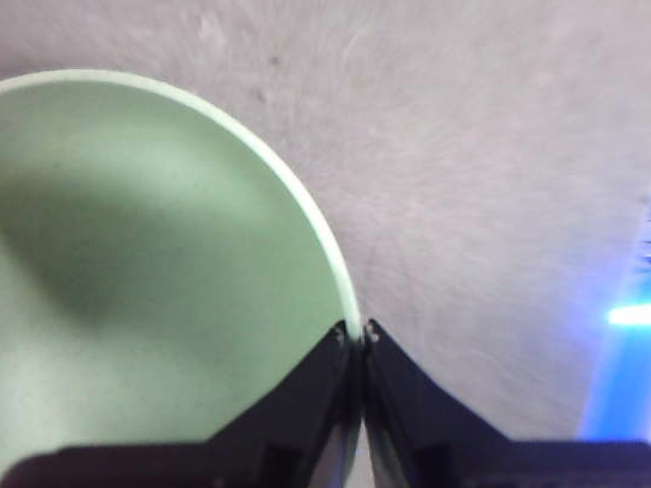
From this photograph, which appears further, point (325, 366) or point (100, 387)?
point (100, 387)

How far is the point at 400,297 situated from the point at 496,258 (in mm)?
65

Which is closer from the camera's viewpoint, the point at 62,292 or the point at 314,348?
the point at 314,348

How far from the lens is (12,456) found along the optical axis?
16.9 centimetres

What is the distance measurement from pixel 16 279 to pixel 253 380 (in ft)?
0.26

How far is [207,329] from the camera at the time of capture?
17.3 cm

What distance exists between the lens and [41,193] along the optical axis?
0.539 feet

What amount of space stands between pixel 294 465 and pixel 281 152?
0.28 m

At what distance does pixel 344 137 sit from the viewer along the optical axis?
13.43 inches

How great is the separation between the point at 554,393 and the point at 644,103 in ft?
0.65

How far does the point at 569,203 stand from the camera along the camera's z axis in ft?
1.11

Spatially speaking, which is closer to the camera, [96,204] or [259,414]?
[259,414]

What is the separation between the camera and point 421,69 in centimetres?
34.5

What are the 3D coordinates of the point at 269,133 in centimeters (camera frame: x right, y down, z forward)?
(-3.5, -7.0, 34.1)

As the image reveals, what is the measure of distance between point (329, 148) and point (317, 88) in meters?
0.04

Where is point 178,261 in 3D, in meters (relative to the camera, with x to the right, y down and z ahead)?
(-0.045, 0.005, 0.172)

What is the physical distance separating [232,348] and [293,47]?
236 mm

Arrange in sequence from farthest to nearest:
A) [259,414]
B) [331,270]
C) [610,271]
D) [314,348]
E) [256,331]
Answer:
[610,271] > [256,331] > [331,270] > [314,348] > [259,414]

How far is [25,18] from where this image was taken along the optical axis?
348 mm

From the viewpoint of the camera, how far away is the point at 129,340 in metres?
0.18

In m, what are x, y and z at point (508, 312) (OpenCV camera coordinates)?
(0.113, 0.042, 0.331)

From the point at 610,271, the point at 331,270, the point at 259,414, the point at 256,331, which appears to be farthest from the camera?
the point at 610,271

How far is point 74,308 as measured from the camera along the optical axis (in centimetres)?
17.8
